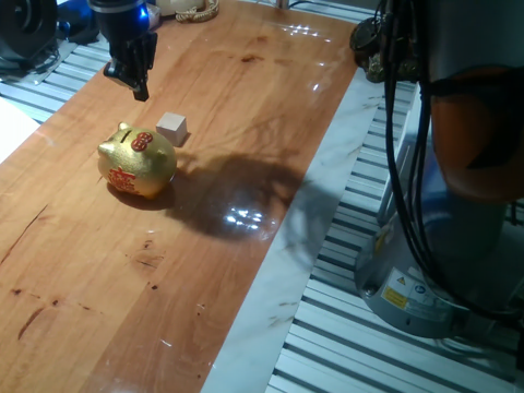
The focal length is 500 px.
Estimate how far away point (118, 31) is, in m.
0.72
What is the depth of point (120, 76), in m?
0.75
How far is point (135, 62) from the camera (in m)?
0.77
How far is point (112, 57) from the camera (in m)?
0.74
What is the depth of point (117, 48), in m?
0.74
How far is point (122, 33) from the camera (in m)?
0.72
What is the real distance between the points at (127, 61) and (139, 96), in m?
0.08
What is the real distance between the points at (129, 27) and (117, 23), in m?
0.02
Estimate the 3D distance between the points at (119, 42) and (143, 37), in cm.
5.0
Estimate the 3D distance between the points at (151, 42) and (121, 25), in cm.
10.4
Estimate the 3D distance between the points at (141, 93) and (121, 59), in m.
0.09
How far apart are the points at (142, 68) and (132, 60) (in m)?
0.04
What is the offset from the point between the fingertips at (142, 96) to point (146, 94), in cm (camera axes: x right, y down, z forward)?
0.8, -0.3, -0.3
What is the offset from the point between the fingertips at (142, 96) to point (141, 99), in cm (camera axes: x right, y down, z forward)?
-0.1, 0.7, -0.9
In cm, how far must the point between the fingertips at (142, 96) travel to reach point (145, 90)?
1.5
